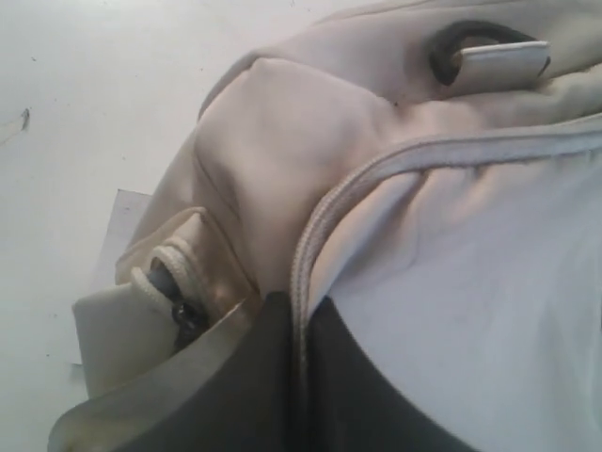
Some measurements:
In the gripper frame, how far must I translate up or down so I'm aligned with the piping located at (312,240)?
2.2 cm up
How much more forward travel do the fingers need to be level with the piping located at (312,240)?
about 0.6 cm
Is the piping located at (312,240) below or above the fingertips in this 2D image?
above
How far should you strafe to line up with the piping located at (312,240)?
0.4 cm right
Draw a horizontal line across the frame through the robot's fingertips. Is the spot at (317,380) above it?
no
